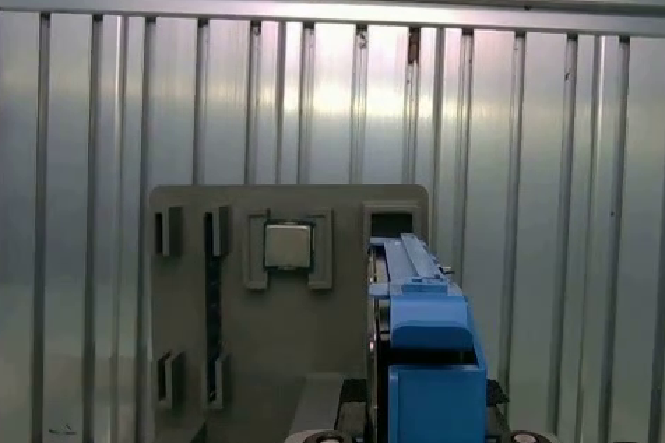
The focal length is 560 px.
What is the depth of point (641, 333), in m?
0.43
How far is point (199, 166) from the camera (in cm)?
42.2
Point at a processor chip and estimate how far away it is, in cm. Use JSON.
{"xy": [288, 248], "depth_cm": 40.1}
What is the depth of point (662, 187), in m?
0.42
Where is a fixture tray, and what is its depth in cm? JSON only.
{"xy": [288, 354], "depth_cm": 41.7}
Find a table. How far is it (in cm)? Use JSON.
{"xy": [636, 270], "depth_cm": 42.6}
